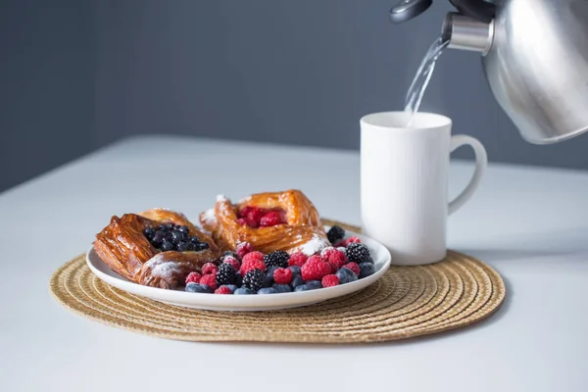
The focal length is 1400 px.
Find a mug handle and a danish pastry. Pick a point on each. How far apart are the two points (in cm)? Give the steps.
Mug handle: at (476, 172), depth ~ 121.6 cm
Danish pastry: at (267, 222), depth ~ 117.0 cm
Gap across the image ~ 18.5 cm
Depth gap = 121.6 - 117.0 = 4.6 cm
Distance = sqrt(gap across the image**2 + depth gap**2) = sqrt(18.5**2 + 4.6**2) = 19.1 cm
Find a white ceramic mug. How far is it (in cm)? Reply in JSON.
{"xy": [412, 182], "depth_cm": 115.5}
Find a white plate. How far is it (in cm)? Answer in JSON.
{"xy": [242, 301], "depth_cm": 101.5}
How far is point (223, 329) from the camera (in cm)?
100.2
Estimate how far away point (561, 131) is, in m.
1.040
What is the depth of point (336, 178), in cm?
148.1
